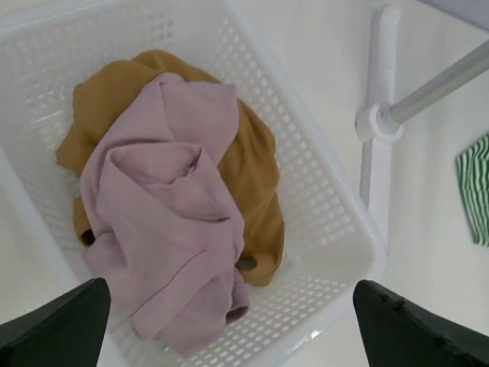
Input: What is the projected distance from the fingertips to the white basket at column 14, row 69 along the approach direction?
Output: Roughly 25.3 cm.
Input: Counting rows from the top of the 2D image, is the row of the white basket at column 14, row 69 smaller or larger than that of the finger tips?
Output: The row number is smaller for the white basket at column 14, row 69.
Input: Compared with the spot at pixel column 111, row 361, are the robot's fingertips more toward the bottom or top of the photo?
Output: The robot's fingertips are closer to the top edge than the spot at pixel column 111, row 361.
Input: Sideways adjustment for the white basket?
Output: About 19.4 cm left, I think.
